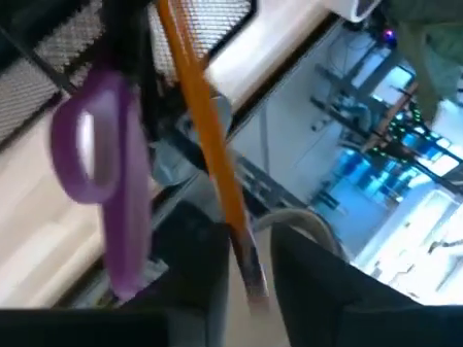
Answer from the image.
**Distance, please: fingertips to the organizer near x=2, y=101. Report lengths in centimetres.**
about 19.5 centimetres

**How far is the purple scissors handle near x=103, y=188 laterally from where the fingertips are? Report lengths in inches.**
left 2.1 inches

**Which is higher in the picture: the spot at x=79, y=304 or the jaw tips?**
the jaw tips

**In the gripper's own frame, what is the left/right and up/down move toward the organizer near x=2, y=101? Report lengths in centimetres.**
left 15.1 centimetres, up 3.1 centimetres

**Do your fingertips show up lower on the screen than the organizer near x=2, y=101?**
yes

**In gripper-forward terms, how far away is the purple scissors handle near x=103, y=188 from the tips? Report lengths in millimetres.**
about 18 millimetres

